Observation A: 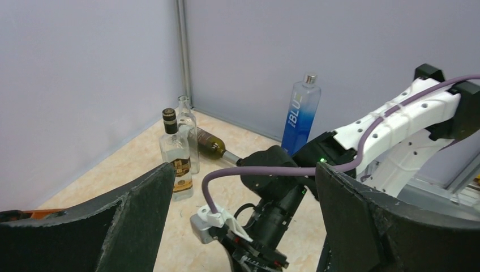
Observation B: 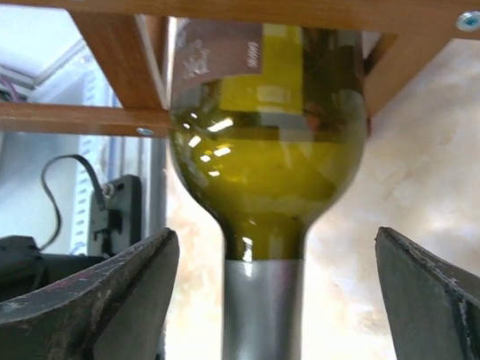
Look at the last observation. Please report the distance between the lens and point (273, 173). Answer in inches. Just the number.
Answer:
4.6
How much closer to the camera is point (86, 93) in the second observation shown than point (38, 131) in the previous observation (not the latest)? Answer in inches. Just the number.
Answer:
5.7
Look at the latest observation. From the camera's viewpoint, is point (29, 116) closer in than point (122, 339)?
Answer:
No
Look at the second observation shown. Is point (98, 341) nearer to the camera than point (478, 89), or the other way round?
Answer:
point (98, 341)
